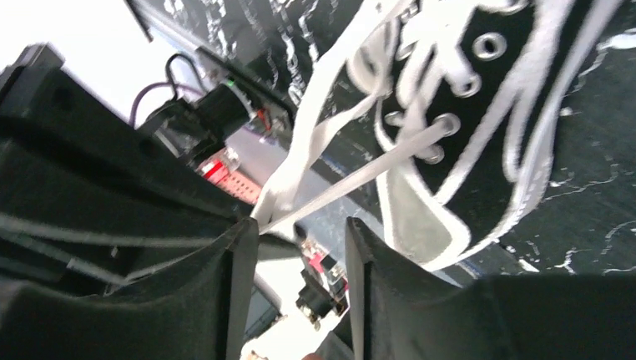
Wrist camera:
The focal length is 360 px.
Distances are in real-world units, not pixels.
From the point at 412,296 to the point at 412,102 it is 90 millimetres.
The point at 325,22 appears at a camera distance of 260 millimetres.
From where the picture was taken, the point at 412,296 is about 64 millimetres away.
